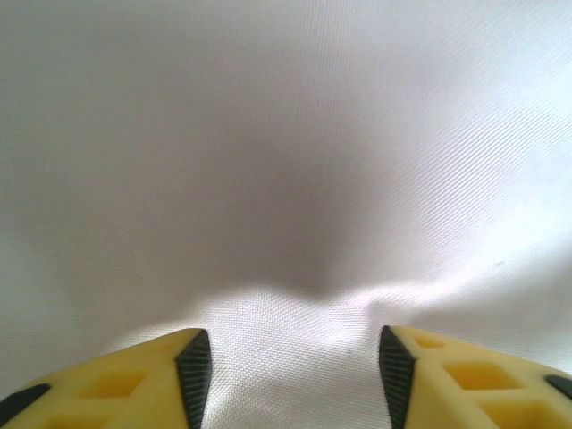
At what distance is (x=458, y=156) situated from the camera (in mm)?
123

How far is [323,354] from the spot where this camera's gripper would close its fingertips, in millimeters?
38

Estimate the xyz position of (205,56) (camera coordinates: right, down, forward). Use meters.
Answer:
(-0.025, -0.047, 0.102)

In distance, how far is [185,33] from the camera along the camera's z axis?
99 millimetres

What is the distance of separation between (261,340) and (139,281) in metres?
0.048

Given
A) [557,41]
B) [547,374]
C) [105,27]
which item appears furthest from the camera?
[557,41]

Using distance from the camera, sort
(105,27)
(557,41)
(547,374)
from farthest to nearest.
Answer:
(557,41) → (105,27) → (547,374)

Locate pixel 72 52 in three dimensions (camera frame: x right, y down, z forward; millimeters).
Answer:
(-60, -45, 95)

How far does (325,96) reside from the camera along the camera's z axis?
0.372 feet

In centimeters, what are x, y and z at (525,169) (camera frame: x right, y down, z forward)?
(8.8, -1.7, 12.8)

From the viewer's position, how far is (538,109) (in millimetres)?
123

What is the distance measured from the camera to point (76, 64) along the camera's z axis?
0.096m

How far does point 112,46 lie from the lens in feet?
0.318

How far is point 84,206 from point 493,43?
0.467 ft

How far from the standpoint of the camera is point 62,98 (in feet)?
0.322

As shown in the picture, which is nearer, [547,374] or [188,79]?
[547,374]

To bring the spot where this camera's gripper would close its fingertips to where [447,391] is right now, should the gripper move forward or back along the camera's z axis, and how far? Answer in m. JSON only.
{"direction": "back", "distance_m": 0.034}

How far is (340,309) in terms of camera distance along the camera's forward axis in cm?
12.4

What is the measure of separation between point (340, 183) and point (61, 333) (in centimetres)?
11.0

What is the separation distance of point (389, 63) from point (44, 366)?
159 millimetres

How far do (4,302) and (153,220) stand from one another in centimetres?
5.5

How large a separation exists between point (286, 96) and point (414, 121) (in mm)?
45

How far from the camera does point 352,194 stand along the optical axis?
12.4cm

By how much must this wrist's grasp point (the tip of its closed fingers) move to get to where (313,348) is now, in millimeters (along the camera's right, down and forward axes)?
(7, 14, 32)

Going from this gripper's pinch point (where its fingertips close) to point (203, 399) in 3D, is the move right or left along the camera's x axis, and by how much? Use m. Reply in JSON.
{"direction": "left", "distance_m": 0.024}

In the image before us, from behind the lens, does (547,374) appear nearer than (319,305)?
Yes
